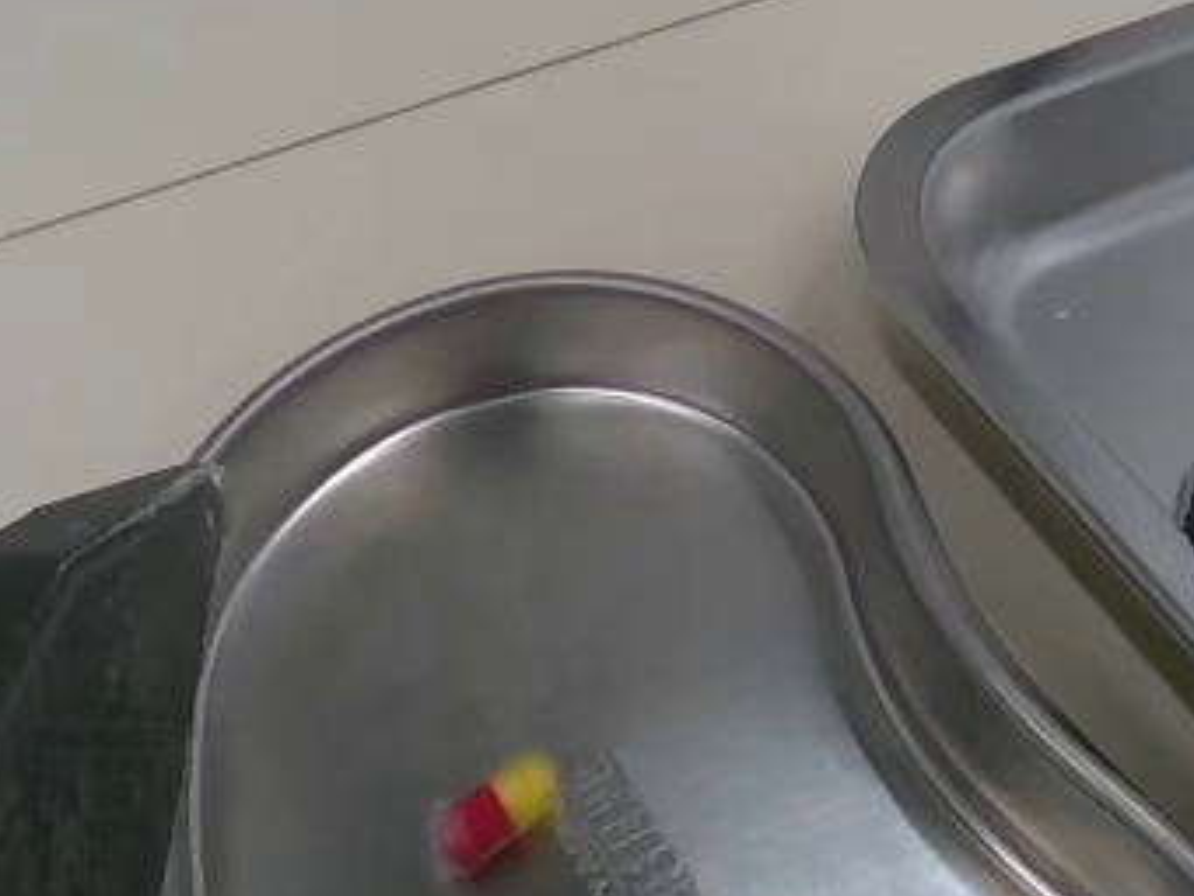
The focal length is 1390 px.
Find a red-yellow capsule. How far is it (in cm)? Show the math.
Pixel: (505, 806)
Opposite edges: (434, 855), (559, 778)
Span in pixels = √((559 - 434)² + (855 - 778)²) = 147 px
Actual span ≈ 1.9 cm
Depth = focal length · actual span / span in pixels = 1390 · 1.9 / 147 = 18.0 cm
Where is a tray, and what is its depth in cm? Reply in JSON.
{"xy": [582, 519], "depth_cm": 20.8}
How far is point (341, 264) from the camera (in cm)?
25.8
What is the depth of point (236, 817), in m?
0.181
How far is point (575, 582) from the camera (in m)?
0.202
